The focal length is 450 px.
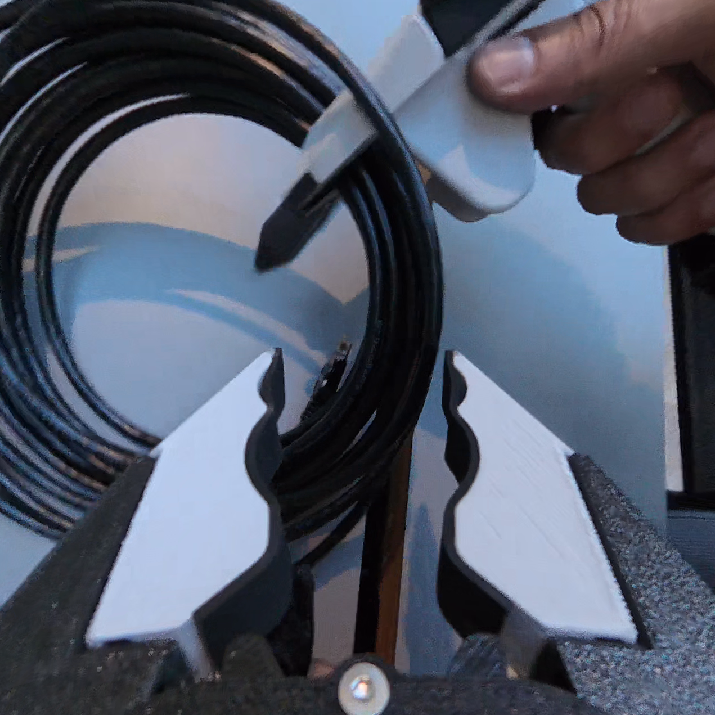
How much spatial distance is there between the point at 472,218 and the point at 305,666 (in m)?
0.203

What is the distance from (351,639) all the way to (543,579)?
176 millimetres

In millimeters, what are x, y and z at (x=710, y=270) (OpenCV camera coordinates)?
(146, -35, 188)

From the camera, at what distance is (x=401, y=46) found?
0.442 feet

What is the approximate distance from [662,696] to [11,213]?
8.95 inches

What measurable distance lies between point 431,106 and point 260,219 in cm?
12.5

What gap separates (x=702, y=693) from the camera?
50mm

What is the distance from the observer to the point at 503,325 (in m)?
0.264

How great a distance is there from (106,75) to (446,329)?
18.1cm

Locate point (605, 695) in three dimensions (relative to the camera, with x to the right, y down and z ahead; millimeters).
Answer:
(30, 41, 50)

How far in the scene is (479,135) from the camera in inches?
5.78

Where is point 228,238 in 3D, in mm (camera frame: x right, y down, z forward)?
(-65, -59, 240)

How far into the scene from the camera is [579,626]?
0.058m

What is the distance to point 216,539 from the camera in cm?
7.2

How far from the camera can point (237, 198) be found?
9.71 inches

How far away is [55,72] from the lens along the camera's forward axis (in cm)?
16.5

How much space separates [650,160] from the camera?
0.517 ft
